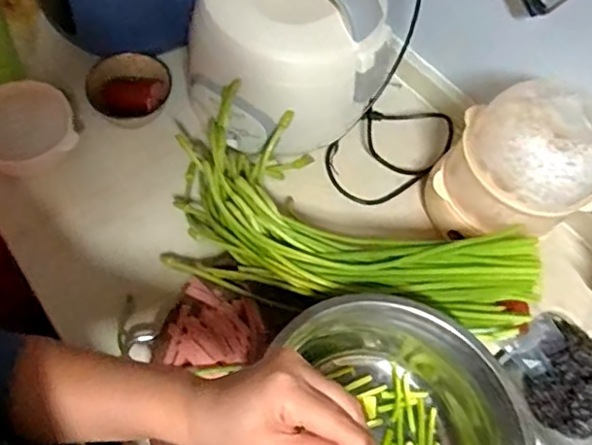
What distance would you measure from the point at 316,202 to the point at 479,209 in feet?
0.639

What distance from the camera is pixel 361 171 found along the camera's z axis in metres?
0.778

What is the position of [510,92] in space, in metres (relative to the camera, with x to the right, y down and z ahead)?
(0.222, -0.138, 0.628)

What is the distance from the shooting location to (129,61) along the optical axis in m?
0.739

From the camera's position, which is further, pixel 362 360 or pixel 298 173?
pixel 298 173

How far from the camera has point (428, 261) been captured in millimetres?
618

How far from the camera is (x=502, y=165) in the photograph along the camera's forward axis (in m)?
0.610

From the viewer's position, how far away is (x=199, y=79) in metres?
0.656

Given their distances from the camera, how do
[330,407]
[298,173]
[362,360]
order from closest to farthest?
[330,407] < [362,360] < [298,173]

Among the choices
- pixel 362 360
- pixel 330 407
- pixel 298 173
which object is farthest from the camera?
pixel 298 173

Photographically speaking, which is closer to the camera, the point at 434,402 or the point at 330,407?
the point at 330,407

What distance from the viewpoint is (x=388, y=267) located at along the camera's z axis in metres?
0.610

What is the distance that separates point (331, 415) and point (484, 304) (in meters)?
0.342

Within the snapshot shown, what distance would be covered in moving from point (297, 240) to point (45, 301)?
31.1cm

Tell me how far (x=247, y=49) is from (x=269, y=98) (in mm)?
60

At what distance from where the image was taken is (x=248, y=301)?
603 millimetres

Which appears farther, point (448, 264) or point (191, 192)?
point (191, 192)

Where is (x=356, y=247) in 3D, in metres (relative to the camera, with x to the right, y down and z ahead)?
(0.061, 0.025, 0.618)

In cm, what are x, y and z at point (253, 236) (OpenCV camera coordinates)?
(-4.6, 1.4, 59.7)

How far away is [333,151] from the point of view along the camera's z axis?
763mm

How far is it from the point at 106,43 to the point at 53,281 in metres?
0.357

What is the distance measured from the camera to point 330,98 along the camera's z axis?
0.635 meters

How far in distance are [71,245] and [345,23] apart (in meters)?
0.406
